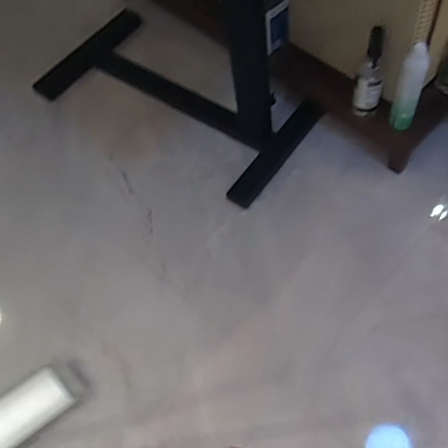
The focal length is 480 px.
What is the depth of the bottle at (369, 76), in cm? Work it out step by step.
Edge pixels: (383, 26), (360, 116)
Actual size ≈ 22.6 cm
Apparent size = √((383 - 360)² + (116 - 26)²) = 93 px
Depth = focal length × actual size / apparent size = 480 × 22.6 / 93 = 116.6 cm
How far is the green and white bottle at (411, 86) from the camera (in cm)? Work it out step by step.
Edge pixels: (423, 41), (396, 131)
Actual size ≈ 22.3 cm
Apparent size = √((423 - 396)² + (131 - 41)²) = 94 px
Depth = focal length × actual size / apparent size = 480 × 22.3 / 94 = 113.9 cm
